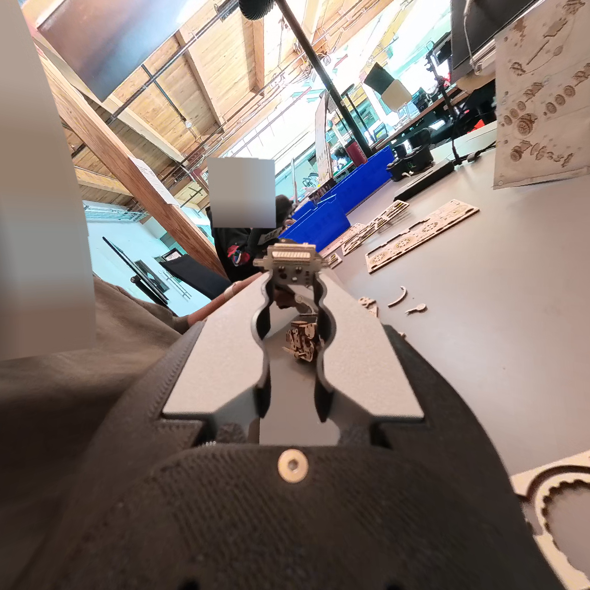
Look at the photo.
Give me the direct distance from point column 379, row 193 to point column 21, row 446. (Unit: inches) Answer in a sentence.
=> The direct distance between point column 379, row 193 and point column 21, row 446 works out to 38.4 in.
From where this photo was taken, how far away is point column 512, row 80 (inches)? Answer in a sentence.
=> The estimated depth of point column 512, row 80 from the camera is 10.8 in.
how far is it point column 479, row 379 to point column 152, row 326
(Unit: inches) Answer in a sentence.
=> The distance of point column 479, row 379 from point column 152, row 326 is about 15.0 in.
